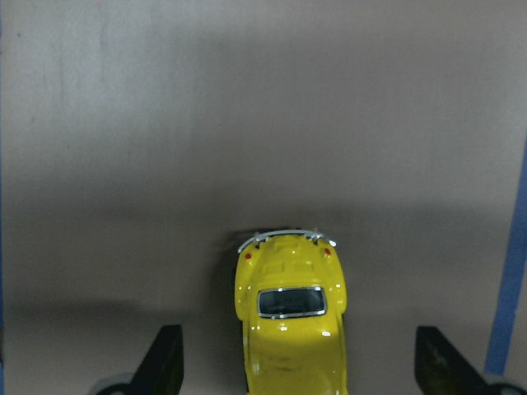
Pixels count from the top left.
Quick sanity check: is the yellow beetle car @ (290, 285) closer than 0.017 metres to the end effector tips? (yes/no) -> No
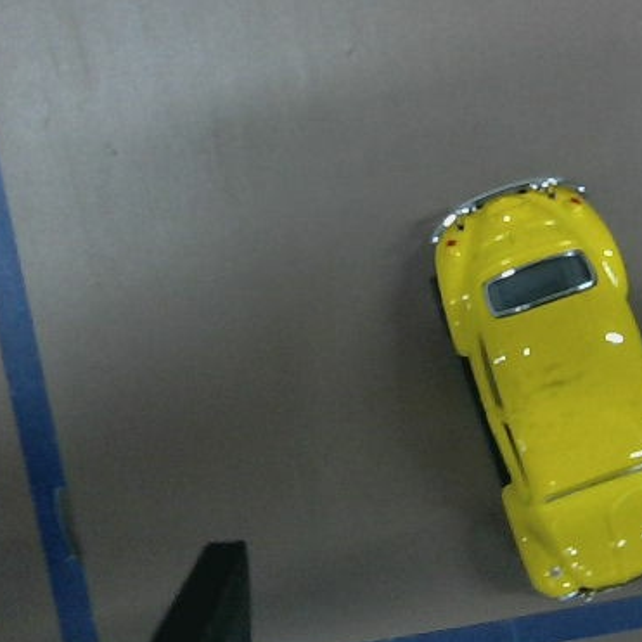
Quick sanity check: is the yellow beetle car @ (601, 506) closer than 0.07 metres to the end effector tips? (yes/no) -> Yes
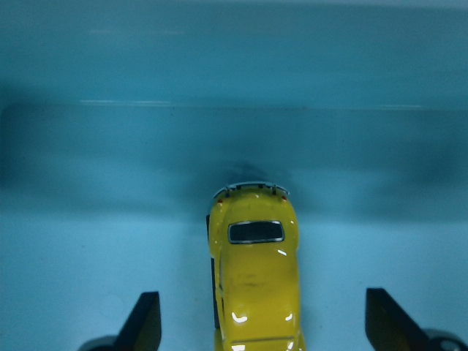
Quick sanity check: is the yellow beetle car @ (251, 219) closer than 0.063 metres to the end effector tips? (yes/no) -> Yes
